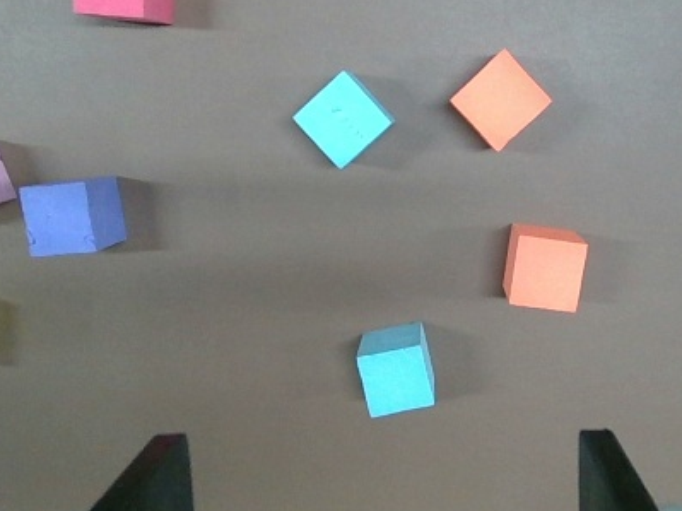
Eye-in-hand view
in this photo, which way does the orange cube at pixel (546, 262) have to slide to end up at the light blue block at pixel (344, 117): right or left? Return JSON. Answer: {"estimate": "left"}
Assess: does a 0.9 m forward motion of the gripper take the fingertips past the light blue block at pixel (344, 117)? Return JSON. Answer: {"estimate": true}
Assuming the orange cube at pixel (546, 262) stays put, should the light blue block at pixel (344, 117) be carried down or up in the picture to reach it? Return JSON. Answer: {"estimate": "down"}
